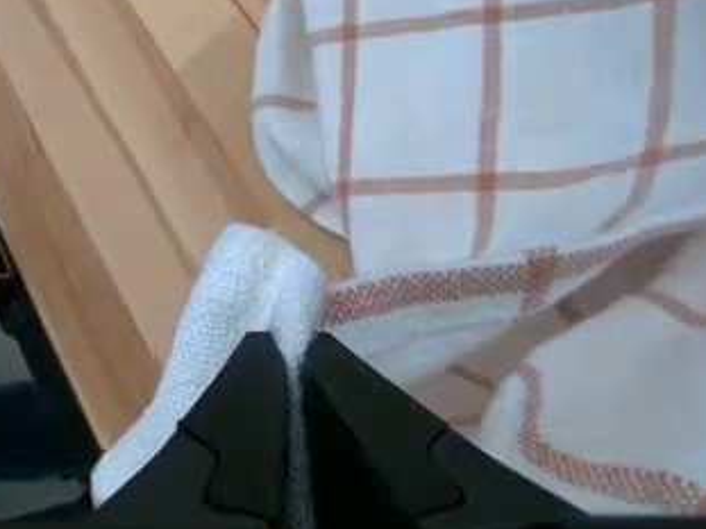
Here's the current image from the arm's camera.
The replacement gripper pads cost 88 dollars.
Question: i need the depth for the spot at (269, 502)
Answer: 6.0 cm

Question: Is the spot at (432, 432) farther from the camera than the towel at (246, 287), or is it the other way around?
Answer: The towel at (246, 287)

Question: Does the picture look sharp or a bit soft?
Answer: It looks a bit soft, with fine details slightly blurred.

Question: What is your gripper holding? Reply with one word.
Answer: Cloth

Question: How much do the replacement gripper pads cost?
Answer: The replacement gripper pads cost 88 dollars.

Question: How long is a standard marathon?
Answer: A standard marathon is about 42.2 kilometres long.

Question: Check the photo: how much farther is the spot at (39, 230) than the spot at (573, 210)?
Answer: 11.7 cm

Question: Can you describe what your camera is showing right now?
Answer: A black gripper is pinching part of a white cloth with reddish-brown checked lines, which lies on a wooden surface.

